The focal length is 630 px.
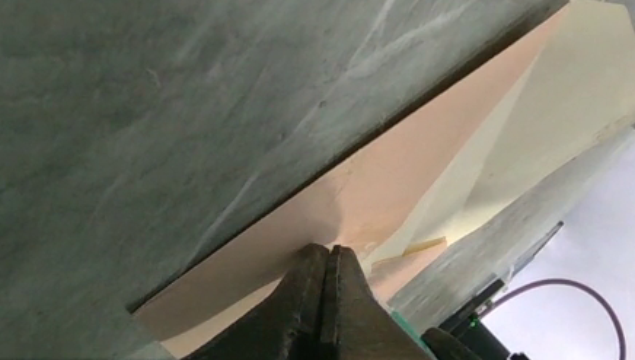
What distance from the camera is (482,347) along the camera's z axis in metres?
0.653

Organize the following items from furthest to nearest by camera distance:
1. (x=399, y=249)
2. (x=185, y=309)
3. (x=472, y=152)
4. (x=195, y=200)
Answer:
1. (x=399, y=249)
2. (x=472, y=152)
3. (x=185, y=309)
4. (x=195, y=200)

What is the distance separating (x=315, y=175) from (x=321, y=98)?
0.024 meters

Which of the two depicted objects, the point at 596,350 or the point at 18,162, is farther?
the point at 596,350

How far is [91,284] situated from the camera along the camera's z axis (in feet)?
0.306

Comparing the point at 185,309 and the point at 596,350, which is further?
the point at 596,350

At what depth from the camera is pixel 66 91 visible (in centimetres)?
6.2

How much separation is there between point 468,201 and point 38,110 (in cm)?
19.1

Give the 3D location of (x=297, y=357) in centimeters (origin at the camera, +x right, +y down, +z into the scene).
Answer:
(-0.2, 2.3, 8.2)

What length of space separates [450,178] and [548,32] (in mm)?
57

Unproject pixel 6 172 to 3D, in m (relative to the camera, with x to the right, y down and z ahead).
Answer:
(-0.031, -0.001, 0.065)

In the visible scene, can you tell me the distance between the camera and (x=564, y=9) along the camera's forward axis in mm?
139

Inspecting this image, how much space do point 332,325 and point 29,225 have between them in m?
0.044

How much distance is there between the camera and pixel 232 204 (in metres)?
0.106

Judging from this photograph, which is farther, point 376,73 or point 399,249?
point 399,249

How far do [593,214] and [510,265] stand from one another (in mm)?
199

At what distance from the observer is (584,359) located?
90.3 centimetres

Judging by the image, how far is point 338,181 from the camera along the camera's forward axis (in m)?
0.127

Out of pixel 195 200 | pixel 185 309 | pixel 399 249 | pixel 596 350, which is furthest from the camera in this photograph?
pixel 596 350

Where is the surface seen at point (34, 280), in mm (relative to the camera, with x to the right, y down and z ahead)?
(-36, 13, 82)

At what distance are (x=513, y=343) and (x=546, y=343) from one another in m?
0.056

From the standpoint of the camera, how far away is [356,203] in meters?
0.145

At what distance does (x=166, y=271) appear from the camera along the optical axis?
10.7 centimetres
